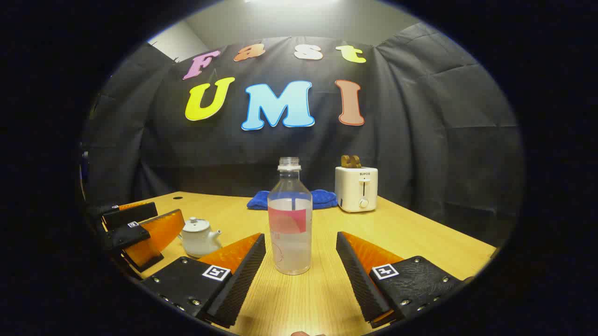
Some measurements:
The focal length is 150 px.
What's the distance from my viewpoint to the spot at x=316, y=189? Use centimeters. 69.5
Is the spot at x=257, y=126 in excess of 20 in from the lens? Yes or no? yes
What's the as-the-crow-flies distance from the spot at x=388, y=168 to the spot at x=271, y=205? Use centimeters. 69.6
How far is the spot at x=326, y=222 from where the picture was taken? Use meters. 0.394
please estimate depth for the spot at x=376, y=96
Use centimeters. 65.0
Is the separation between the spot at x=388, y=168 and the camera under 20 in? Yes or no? no
